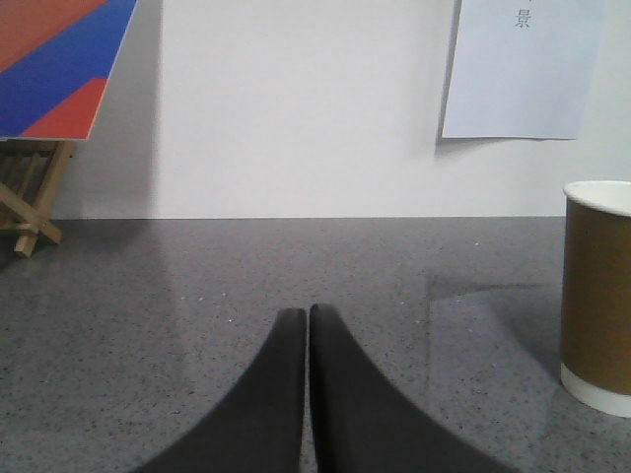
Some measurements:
Which lies at the greater depth: point (406, 167) or the cup at (597, 295)?
point (406, 167)
For this image, determine the depth of point (528, 76). A rough figure will do.
65 cm
Need depth of point (155, 365) from the camera. A rough figure will do.
35 cm
